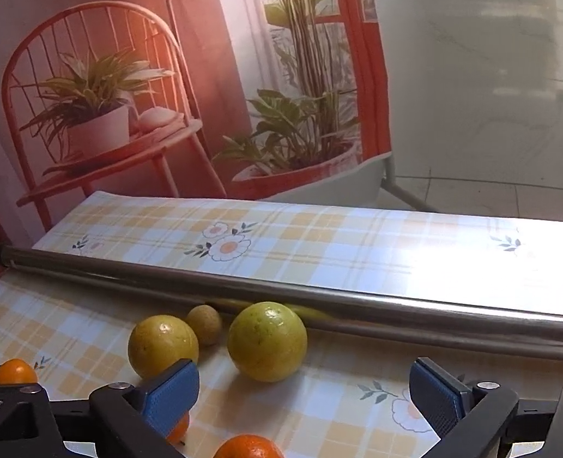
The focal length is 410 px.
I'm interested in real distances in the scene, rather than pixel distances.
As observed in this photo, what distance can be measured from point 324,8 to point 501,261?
799mm

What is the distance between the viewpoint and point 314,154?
102.2cm

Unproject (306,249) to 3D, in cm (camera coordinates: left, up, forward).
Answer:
(-2.1, -1.8, 34.4)

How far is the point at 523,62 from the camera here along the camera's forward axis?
0.969m

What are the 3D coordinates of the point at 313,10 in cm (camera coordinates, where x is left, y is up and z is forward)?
(-6.6, 51.2, 85.2)

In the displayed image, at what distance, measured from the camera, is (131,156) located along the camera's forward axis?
851 mm

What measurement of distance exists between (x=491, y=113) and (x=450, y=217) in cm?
96.7

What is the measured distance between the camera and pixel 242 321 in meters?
0.230

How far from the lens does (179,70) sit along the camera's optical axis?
81.8cm

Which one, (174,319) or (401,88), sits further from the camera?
(401,88)

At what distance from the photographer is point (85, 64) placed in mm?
729

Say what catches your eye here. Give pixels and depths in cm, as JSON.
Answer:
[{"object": "yellow-green citrus", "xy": [163, 347], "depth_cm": 23.1}, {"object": "held orange", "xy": [14, 371], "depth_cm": 21.6}]

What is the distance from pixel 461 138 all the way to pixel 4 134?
126.1cm

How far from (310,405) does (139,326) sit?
0.380 ft

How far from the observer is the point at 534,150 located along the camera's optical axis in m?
1.099

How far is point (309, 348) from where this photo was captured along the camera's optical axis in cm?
25.3

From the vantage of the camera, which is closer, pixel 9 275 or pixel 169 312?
pixel 169 312

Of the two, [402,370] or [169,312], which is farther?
[169,312]
